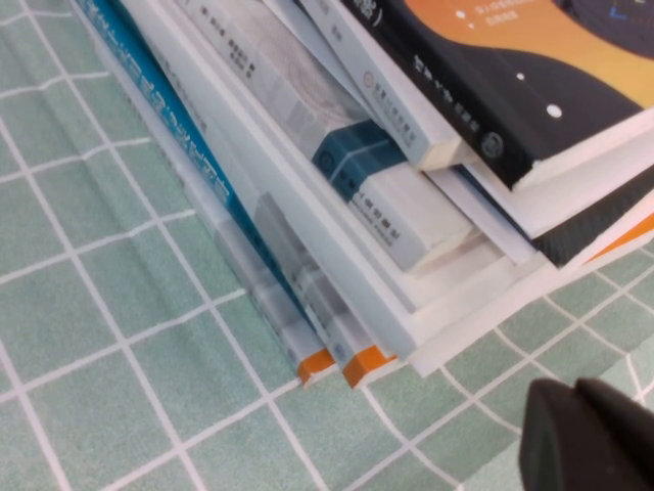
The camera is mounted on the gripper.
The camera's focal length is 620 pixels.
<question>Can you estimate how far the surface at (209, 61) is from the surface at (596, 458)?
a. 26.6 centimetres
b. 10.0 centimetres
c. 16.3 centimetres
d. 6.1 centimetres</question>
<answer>c.</answer>
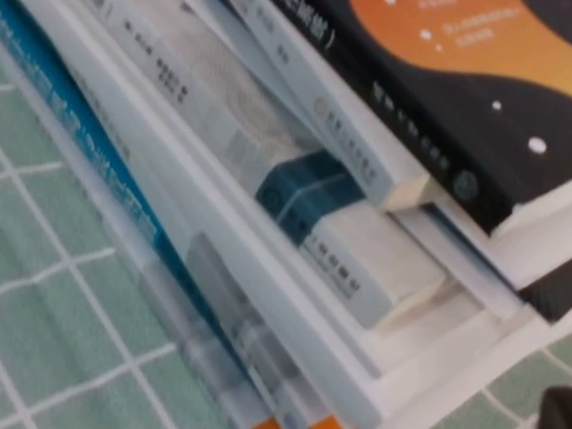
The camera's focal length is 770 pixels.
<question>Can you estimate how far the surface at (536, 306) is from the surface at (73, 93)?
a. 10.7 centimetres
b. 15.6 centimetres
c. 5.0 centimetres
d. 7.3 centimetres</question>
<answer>b.</answer>
